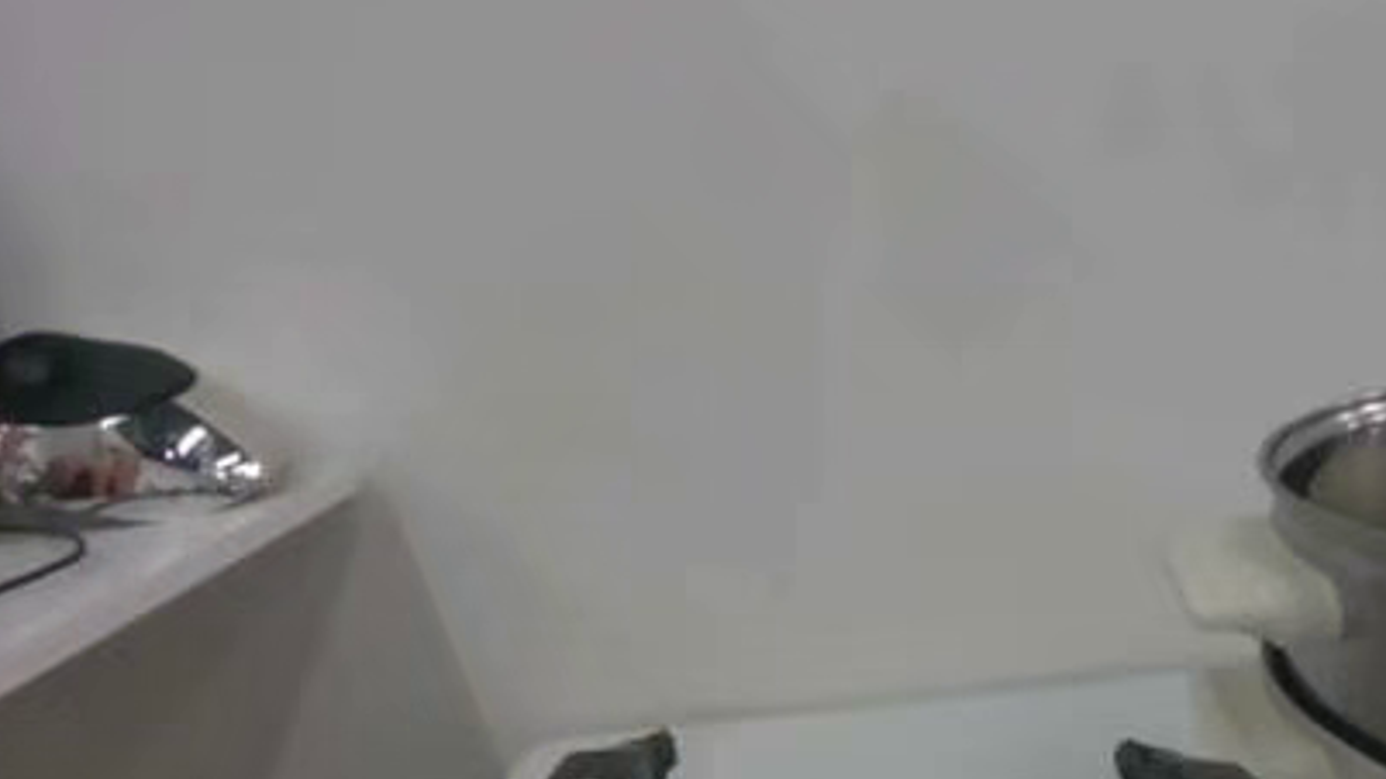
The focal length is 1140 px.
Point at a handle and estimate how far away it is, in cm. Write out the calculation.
Position in the image: (1253, 591)
Endpoints: (1173, 582), (1329, 582)
Size in pixels = 1329 - 1173 = 156 px
Real size ≈ 4.9 cm
Depth = focal length · real size / size in pixels = 1140 · 4.9 / 156 = 35.8 cm
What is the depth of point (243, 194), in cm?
70.4
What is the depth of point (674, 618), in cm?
76.3
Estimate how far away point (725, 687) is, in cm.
77.4
